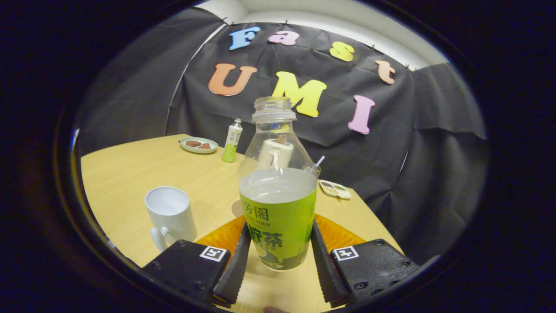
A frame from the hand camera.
the small plate at <199, 144> depth value = 66.7 cm
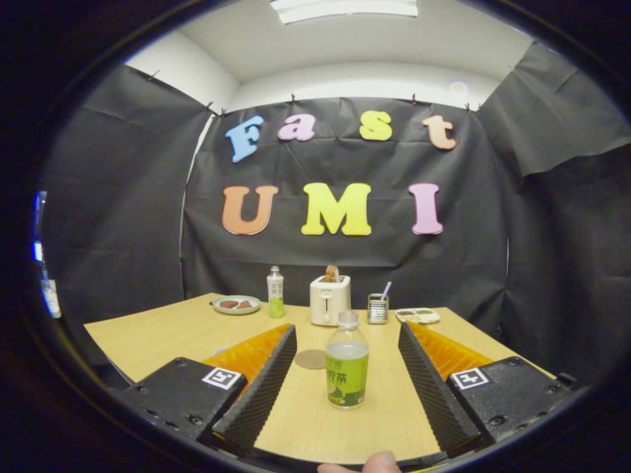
the green-labelled juice bottle at <347, 360> depth value = 20.2 cm
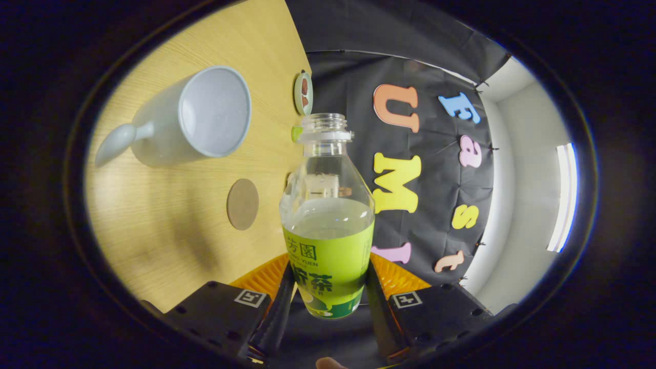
the black cloth wall at <425, 169> depth value = 81.2 cm
